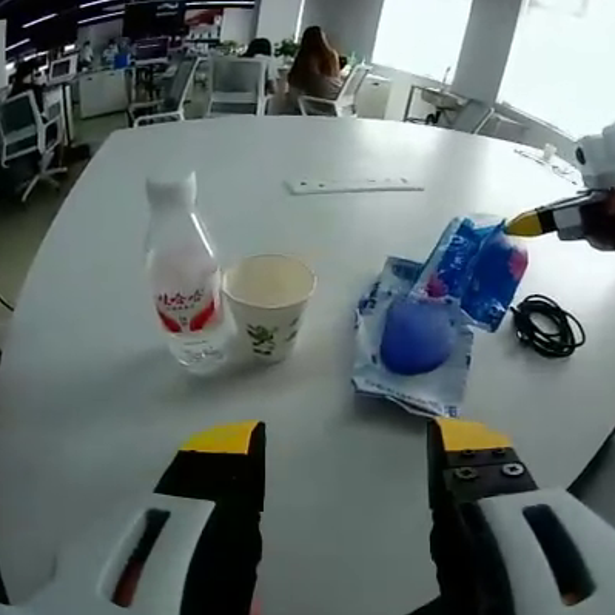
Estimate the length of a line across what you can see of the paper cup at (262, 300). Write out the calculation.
True size ≈ 8.7 cm
Opposite edges: (245, 348), (279, 254)
Apparent size = √((279 - 245)² + (348 - 254)²) = 100 px
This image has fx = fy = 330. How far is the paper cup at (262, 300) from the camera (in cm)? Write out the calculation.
Distance = focal length · true size / apparent size = 330 · 8.7 / 100 = 28.7 cm
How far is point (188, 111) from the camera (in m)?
2.937
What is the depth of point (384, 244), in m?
0.465
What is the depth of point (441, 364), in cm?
30.7
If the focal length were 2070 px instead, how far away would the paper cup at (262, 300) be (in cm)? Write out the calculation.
Distance = focal length · true size / apparent size = 2070 · 8.7 / 100 = 180.1 cm
